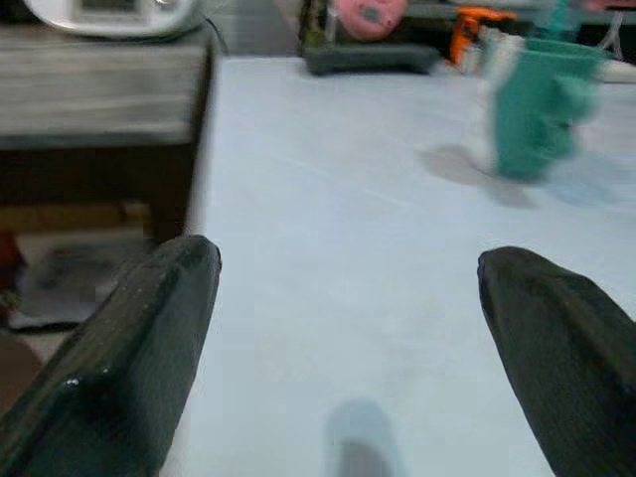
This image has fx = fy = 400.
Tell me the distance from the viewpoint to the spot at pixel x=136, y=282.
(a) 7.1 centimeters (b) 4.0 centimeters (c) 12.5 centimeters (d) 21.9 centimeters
(a) 7.1 centimeters
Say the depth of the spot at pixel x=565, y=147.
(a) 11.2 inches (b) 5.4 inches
(a) 11.2 inches
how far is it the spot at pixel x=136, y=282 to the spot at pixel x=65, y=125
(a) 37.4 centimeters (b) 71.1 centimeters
(a) 37.4 centimeters
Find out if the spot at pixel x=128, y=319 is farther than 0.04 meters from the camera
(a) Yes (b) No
(a) Yes
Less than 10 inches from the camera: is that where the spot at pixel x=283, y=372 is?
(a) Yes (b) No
(a) Yes
